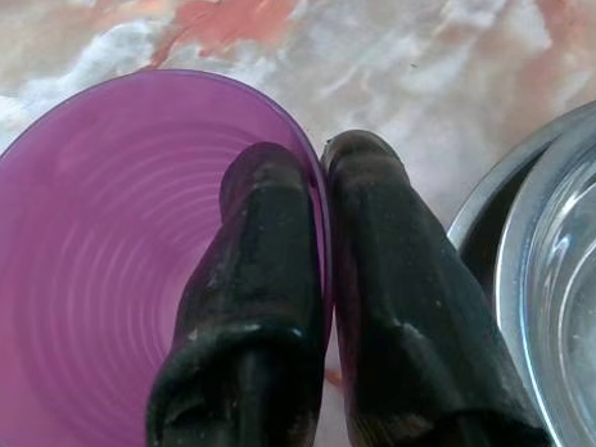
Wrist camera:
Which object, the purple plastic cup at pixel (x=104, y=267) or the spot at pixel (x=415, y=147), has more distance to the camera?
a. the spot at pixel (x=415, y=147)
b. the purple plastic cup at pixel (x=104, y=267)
a

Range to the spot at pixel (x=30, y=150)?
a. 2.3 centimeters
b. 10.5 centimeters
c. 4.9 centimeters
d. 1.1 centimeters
b

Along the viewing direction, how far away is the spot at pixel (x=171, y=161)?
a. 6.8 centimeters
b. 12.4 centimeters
b

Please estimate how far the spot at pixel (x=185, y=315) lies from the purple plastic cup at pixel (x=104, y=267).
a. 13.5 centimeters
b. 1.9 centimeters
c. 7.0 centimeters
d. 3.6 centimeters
c

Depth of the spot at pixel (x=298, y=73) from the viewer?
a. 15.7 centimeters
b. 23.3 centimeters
b

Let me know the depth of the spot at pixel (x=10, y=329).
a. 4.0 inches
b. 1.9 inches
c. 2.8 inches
a

